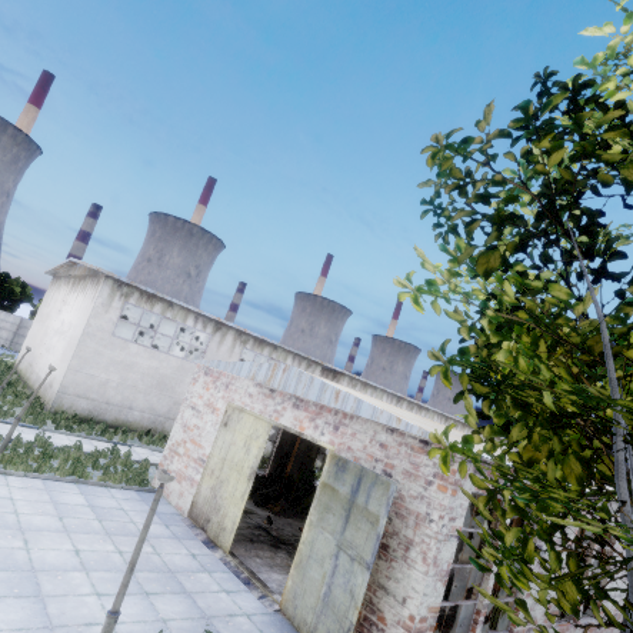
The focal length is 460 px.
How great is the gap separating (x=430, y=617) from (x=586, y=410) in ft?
27.3

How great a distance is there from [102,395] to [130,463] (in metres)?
7.88

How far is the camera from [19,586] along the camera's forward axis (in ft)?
28.2

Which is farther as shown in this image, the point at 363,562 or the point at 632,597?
the point at 363,562

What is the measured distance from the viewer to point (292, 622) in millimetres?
10020

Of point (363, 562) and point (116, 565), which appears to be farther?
point (116, 565)

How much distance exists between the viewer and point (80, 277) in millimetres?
30336

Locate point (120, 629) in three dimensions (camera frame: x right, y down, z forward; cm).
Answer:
(-353, 570, 819)

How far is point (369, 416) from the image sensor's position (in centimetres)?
1054

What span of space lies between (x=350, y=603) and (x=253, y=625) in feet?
8.13

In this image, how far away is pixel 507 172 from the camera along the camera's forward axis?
5008mm

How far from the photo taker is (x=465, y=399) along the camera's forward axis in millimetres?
3658

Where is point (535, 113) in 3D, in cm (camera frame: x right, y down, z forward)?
(266, -244, 555)

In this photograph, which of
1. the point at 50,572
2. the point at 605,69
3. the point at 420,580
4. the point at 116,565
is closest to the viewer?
the point at 605,69

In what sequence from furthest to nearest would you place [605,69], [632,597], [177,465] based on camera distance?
1. [177,465]
2. [605,69]
3. [632,597]

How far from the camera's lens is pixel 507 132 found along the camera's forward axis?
9.32 feet

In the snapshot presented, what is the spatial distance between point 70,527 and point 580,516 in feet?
42.5

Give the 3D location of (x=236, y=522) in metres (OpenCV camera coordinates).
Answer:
(-2.29, 6.01, 13.09)

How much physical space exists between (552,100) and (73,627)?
1012 cm

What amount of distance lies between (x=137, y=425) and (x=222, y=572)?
672 inches

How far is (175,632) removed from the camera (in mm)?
8587

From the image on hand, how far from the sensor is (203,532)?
14.1 meters
